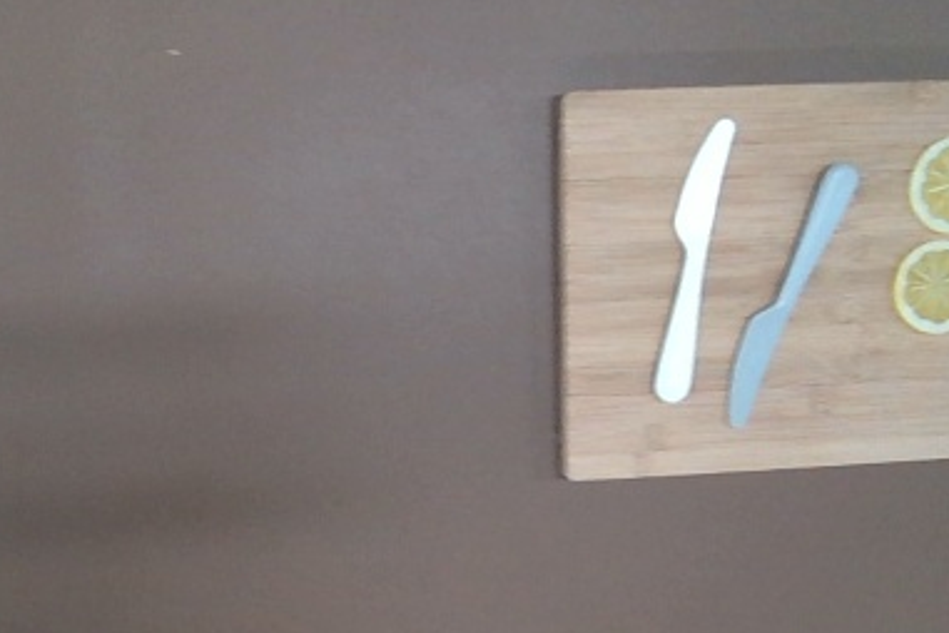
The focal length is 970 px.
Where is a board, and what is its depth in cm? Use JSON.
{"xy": [860, 390], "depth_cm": 61.3}
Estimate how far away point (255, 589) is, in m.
0.62
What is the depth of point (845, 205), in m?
0.59
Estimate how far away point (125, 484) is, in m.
0.60
